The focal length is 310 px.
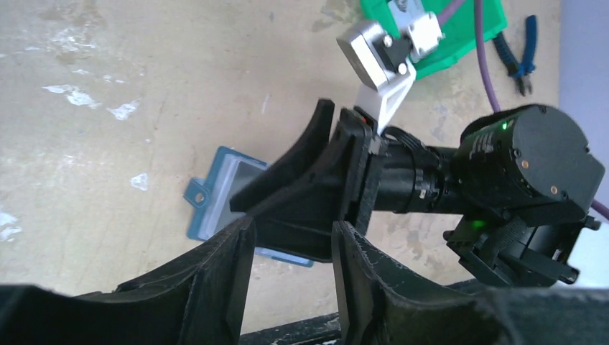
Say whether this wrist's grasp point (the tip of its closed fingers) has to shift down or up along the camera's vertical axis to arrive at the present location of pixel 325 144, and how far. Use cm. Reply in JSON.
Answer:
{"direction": "up", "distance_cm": 4.8}

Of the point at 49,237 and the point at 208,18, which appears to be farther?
the point at 208,18

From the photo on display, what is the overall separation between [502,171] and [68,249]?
0.357 m

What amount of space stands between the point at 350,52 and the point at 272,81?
0.178 metres

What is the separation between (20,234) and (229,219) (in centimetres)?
17.9

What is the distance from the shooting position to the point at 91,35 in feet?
0.938

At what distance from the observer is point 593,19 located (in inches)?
24.61

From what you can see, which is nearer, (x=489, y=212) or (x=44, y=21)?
(x=489, y=212)

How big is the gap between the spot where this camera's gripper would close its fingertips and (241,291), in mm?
40

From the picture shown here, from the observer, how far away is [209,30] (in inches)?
13.04

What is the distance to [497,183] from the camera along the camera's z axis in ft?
0.616

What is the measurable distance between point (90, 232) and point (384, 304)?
321 millimetres

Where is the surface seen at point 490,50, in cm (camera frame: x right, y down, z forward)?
(31.9, -21.5, 53.6)

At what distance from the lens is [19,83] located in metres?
0.264

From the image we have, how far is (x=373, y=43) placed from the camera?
0.193m

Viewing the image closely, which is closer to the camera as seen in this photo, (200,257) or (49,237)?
(200,257)

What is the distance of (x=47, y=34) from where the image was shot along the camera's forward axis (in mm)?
272

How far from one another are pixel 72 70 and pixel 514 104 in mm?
666

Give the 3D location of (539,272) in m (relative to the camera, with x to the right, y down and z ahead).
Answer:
(0.173, 0.074, 0.229)

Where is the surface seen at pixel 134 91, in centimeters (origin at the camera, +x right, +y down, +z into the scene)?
(-17.1, -8.1, 30.2)

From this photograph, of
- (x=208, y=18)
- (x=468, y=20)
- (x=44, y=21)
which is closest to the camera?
(x=44, y=21)

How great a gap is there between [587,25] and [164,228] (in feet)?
2.848

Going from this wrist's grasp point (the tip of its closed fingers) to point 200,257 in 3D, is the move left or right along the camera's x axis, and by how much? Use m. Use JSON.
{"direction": "left", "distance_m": 0.025}

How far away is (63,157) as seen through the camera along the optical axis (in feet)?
0.914

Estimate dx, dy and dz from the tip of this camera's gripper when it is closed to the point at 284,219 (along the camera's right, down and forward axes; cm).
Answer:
(-1.0, 0.8, 7.6)

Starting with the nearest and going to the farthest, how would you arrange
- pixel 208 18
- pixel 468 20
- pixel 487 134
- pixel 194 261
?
pixel 194 261, pixel 487 134, pixel 208 18, pixel 468 20

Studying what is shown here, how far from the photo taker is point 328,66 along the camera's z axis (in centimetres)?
39.7
